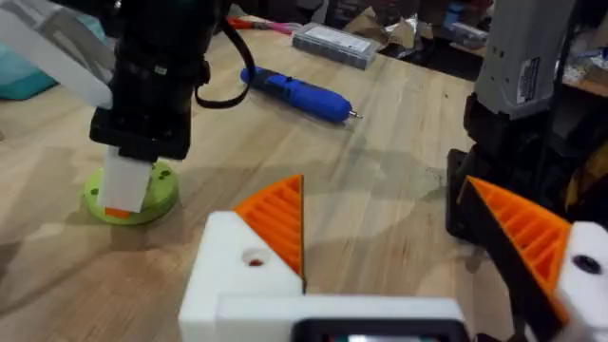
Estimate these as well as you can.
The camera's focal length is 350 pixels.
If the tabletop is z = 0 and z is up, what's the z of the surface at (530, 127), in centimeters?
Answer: Its height is 13.7 cm.
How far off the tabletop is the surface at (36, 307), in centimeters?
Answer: Its height is 0.0 cm.
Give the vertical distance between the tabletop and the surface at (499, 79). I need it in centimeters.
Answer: It's 17.4 cm up.
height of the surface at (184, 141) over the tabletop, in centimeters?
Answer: Its height is 12.6 cm.
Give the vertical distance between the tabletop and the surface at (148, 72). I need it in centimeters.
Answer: It's 17.1 cm up.
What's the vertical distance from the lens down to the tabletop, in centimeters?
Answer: The camera is at 28.0 cm.
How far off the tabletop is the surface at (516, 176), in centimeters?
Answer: It's 8.4 cm up.
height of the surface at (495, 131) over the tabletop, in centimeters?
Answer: Its height is 12.4 cm.
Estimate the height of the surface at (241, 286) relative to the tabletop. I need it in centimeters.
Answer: It's 21.0 cm up.
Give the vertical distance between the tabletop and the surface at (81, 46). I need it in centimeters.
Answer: It's 16.8 cm up.
